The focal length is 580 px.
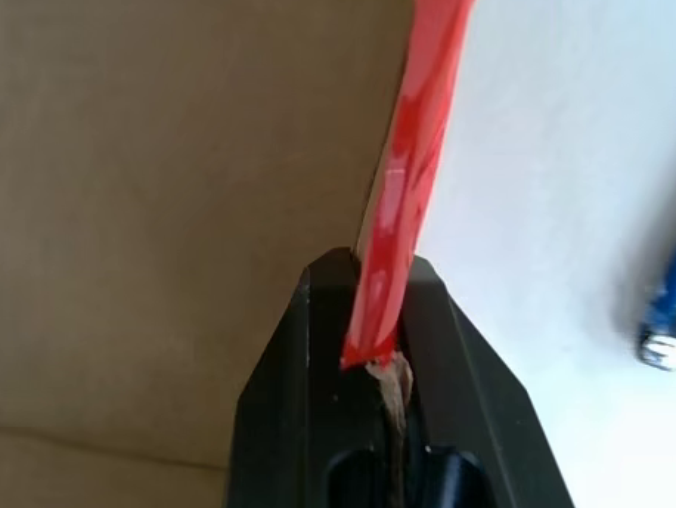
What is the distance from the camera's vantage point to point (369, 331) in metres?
0.066

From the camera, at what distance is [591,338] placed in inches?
6.25

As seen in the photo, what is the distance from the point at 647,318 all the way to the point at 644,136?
1.85 inches

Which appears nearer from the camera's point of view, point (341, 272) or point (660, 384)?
point (341, 272)

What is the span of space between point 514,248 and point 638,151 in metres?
0.040

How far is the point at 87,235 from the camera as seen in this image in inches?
5.57

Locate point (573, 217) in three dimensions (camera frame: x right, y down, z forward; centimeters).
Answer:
(6.2, -1.0, 15.4)

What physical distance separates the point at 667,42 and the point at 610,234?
50mm

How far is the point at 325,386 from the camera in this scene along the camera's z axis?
6.2cm

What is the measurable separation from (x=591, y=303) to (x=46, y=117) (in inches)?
5.71

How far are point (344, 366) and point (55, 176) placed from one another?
0.346 feet

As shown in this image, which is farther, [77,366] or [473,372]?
[77,366]

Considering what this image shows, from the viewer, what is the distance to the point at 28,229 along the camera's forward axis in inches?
5.63

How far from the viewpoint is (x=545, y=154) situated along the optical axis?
5.89 inches

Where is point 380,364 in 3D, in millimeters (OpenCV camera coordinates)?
(5, 12, 65)

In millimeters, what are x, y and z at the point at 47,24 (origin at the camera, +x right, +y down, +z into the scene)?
(-65, -51, 126)

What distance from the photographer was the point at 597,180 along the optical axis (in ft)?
0.495

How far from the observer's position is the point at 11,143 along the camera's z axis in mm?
136

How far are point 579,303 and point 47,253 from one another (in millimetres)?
138

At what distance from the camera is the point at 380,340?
2.58 inches

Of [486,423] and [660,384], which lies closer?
[486,423]
